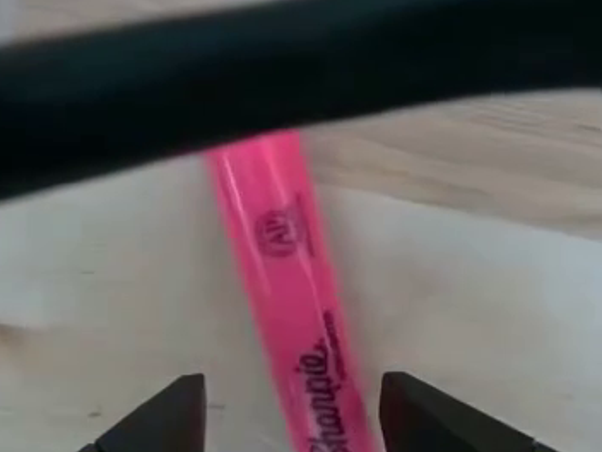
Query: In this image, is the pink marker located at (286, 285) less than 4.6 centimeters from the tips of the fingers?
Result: yep
